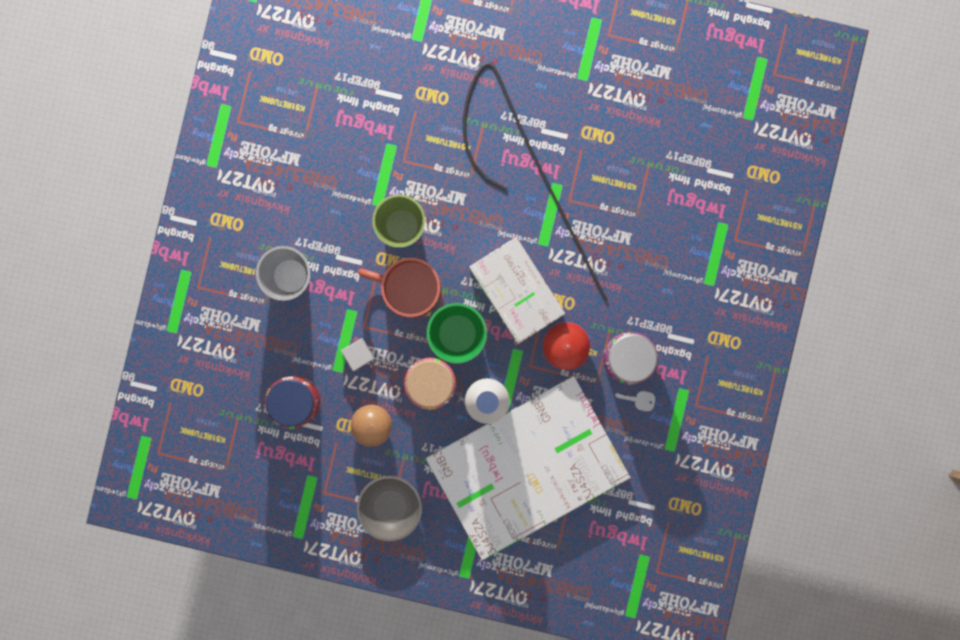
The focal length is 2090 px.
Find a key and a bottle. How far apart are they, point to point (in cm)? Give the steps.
Key: at (641, 400), depth ≈ 287.7 cm
Bottle: at (487, 400), depth ≈ 271.5 cm
Difference in the image plane ≈ 21.3 cm
Depth difference = 287.7 − 271.5 = 16.2 cm
Distance = √(difference in the image plane² + depth difference²) = √(21.3² + 16.2²) = 26.8 cm
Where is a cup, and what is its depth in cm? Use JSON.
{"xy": [283, 273], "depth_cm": 287.9}
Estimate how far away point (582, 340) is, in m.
2.828
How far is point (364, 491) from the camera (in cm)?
284.8
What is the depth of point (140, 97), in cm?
383.7
